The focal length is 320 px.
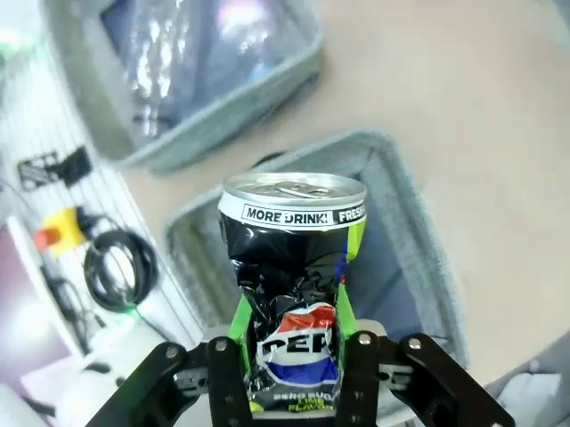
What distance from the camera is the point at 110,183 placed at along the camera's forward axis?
0.509 metres

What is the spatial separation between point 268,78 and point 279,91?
3.6 cm

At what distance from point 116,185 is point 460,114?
20.79 inches

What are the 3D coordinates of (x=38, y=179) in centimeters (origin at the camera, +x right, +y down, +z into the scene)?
(-41.5, -6.8, 42.9)

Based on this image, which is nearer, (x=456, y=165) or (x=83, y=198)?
(x=456, y=165)

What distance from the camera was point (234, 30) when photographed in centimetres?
30.8

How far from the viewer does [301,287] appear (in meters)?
0.120

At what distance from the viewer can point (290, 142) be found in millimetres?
329

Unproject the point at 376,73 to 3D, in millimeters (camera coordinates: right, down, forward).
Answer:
(94, -153, 304)

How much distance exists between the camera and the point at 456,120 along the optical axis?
11.84 inches

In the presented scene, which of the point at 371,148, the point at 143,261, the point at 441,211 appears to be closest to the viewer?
the point at 371,148

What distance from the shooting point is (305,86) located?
0.316 meters

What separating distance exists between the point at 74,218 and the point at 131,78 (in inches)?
11.87

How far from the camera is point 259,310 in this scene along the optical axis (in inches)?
4.94

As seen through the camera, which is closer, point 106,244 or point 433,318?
point 433,318

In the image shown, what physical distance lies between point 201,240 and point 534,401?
187.1 centimetres

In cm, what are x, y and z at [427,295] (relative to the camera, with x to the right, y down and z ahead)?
(15.5, 8.3, 32.5)

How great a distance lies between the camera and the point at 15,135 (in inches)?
20.61

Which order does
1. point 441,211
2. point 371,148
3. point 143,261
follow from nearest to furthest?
point 371,148, point 441,211, point 143,261

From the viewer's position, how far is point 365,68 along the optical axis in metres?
0.305

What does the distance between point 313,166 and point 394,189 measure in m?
0.084

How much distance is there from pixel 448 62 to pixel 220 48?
0.817ft
